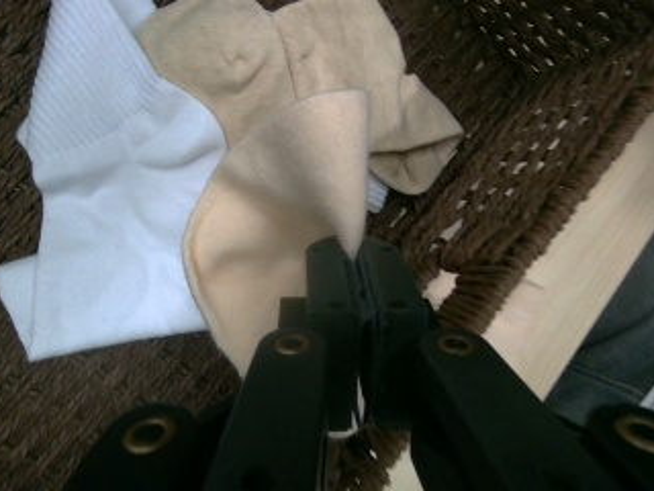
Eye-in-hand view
The real-world distance between the spot at pixel (x=516, y=256) and the white sock at (x=113, y=205) is approximately 177 mm.
The range from the camera to the beige sock at (x=283, y=205) is 128 mm.
From the look of it, the white sock at (x=113, y=205) is 206 mm from the camera.
The distance of the spot at pixel (x=146, y=209) from the beige sock at (x=283, y=205) is about 109 mm.
The range from the camera to the spot at pixel (x=146, y=209) is 208 mm.
As for the spot at pixel (x=503, y=342) and the spot at pixel (x=354, y=131), the farther away is the spot at pixel (x=503, y=342).
The spot at pixel (x=440, y=228) sits 214 mm from the camera.
